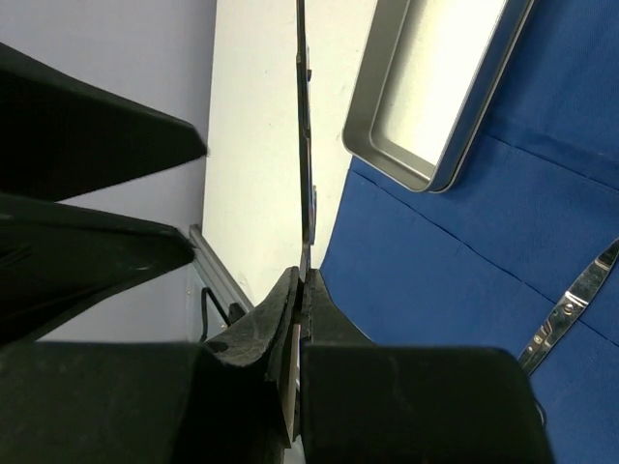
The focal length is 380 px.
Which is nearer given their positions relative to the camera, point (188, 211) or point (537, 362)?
point (537, 362)

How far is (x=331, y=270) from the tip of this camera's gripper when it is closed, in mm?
216

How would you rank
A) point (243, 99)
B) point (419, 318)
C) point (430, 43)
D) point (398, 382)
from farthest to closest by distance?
point (243, 99) > point (419, 318) > point (430, 43) > point (398, 382)

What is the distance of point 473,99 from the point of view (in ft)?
0.665

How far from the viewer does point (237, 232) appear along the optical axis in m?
0.532

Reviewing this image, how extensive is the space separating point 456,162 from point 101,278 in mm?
197

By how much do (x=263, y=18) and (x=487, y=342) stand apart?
0.377 m

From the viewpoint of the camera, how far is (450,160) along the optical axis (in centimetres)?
22.3

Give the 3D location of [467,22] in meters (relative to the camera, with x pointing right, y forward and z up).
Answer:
(0.089, 0.222, 0.123)

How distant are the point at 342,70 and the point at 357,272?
171 mm

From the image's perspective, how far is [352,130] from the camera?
0.939 feet

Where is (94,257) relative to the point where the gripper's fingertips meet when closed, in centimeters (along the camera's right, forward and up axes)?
(-4.9, -5.7, 1.2)

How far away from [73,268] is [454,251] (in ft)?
0.715

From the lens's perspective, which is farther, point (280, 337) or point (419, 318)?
point (419, 318)

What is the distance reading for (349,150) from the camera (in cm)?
27.8

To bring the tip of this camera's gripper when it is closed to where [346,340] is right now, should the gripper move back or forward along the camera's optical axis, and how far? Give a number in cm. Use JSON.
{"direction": "back", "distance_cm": 7.1}

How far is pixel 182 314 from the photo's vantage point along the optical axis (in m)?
0.799

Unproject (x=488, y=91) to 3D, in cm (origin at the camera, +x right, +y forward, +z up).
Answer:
(9.4, 20.6, 7.6)

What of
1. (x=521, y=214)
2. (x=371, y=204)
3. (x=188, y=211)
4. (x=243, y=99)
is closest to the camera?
(x=521, y=214)

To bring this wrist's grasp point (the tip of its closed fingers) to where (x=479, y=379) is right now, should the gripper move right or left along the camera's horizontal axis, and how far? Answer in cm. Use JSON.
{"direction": "right", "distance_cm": 1.9}

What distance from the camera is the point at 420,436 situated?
0.095ft

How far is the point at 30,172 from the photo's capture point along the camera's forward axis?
0.128 meters

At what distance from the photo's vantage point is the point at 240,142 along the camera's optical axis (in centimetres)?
48.6

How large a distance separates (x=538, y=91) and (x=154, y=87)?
1.667 feet

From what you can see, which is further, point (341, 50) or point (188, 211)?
point (188, 211)

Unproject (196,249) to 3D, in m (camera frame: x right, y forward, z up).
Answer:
(-0.210, 0.665, -0.034)

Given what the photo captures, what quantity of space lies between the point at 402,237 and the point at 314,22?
207 mm
